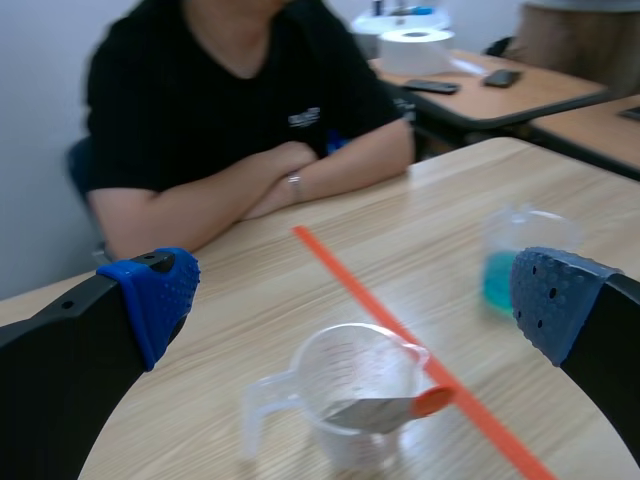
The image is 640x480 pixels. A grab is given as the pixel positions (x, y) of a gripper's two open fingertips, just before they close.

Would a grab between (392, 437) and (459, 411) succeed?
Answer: Yes

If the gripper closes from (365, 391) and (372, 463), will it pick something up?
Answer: No

